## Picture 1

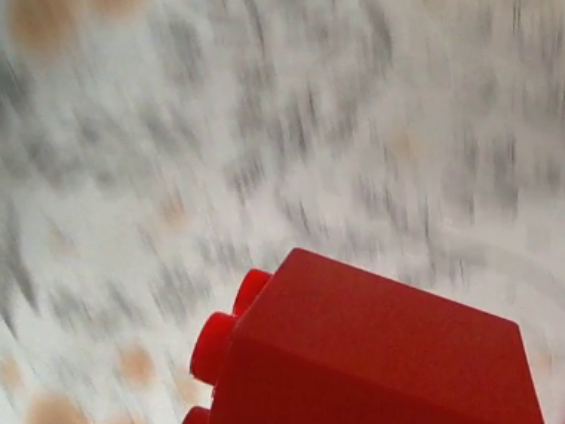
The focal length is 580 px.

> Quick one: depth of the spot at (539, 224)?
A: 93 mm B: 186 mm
B
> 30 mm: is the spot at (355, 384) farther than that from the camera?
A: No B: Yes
B
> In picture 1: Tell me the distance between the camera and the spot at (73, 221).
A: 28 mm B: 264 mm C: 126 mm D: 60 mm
B
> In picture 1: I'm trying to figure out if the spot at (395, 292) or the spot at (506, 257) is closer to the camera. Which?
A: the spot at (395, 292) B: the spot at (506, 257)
A
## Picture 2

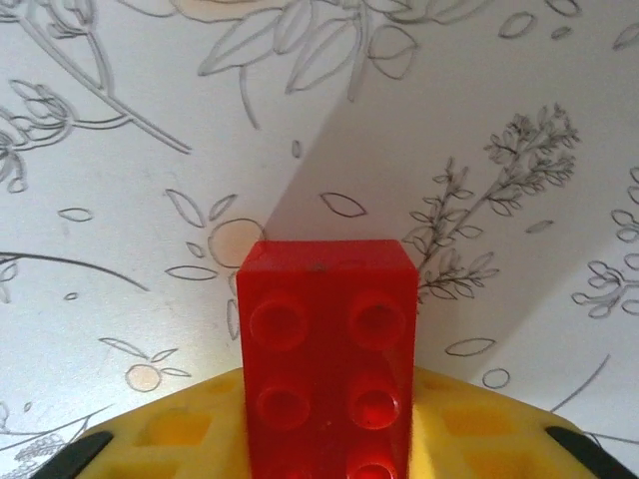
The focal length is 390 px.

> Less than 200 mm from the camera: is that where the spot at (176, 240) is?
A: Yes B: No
A
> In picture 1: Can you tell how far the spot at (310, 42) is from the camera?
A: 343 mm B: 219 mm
B
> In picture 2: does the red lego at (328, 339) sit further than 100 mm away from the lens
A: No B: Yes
A
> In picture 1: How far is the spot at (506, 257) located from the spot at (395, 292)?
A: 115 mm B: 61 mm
A
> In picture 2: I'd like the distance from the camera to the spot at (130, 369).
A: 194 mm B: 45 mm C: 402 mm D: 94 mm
D
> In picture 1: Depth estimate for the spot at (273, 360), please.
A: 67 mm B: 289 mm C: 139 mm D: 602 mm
A
